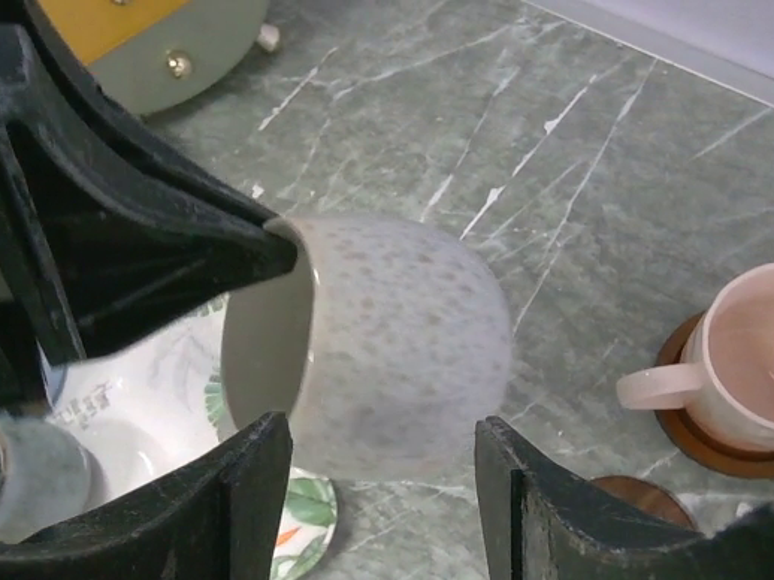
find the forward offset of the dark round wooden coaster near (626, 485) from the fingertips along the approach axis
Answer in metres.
0.088 metres

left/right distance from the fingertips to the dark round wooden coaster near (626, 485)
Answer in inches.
right by 5.6 inches

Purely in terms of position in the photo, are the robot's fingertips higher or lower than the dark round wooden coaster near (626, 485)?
higher

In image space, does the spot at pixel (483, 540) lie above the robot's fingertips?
no

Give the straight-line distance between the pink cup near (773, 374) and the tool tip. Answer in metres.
0.309 metres

